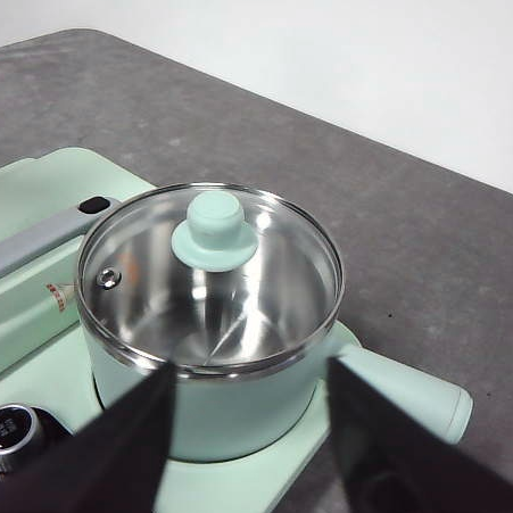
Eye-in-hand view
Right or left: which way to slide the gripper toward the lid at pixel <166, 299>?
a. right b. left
b.
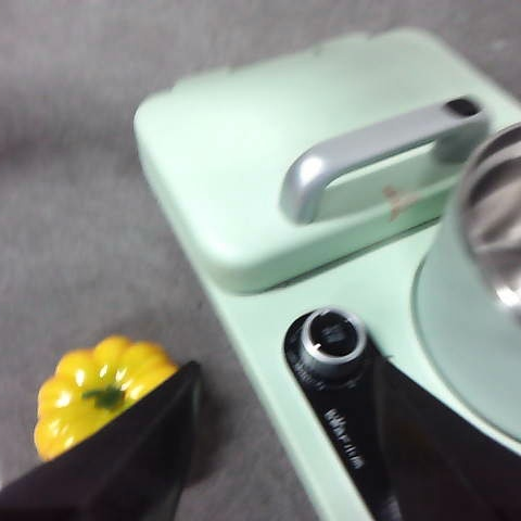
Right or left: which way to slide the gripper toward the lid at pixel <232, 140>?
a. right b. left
b.
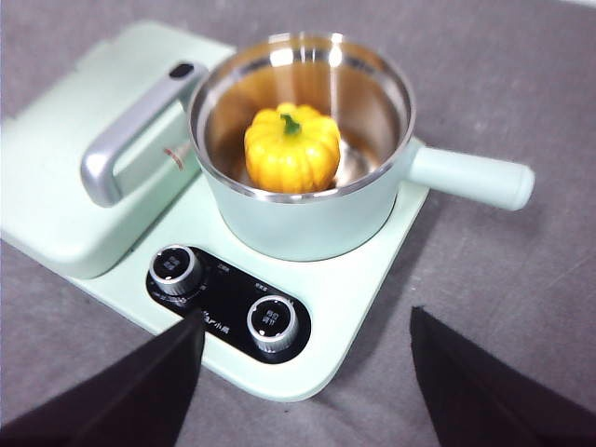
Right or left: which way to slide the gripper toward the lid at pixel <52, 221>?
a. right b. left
b.
